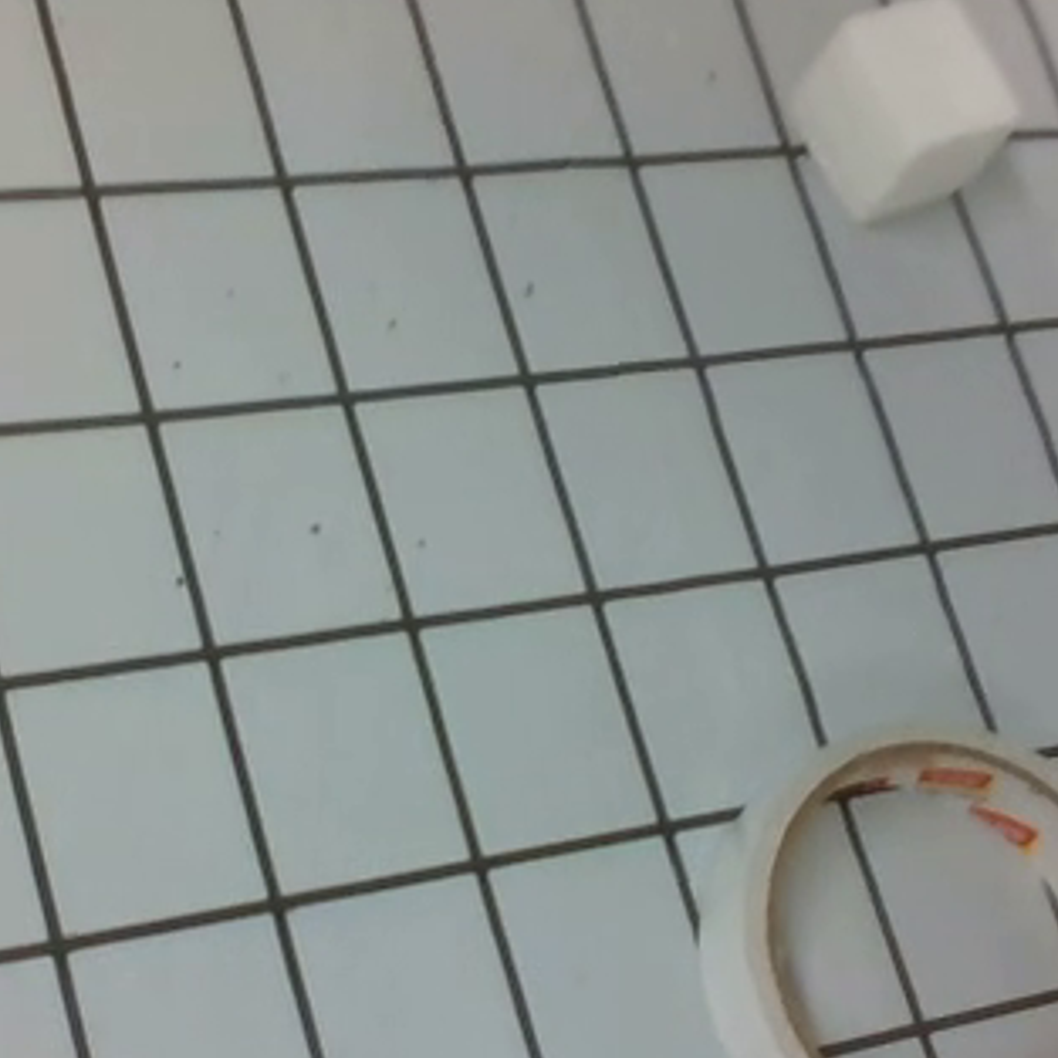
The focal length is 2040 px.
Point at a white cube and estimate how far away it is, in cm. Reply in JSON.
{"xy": [900, 109], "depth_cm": 39.4}
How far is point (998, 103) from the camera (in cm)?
39.8
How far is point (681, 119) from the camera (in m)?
0.410
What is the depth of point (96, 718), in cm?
33.6
